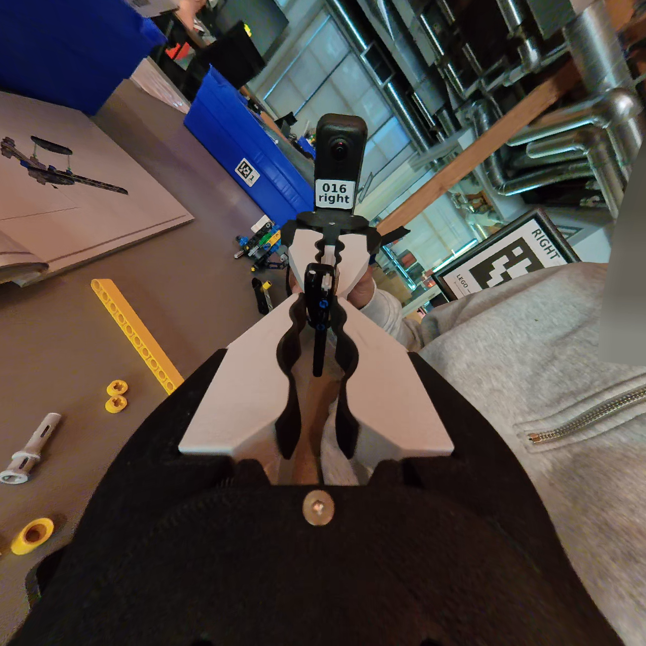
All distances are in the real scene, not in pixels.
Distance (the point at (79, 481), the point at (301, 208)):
0.518 meters
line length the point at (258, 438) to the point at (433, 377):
0.054 meters
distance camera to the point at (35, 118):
0.199 meters
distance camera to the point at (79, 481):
0.104 meters
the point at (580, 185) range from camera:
2.954 meters
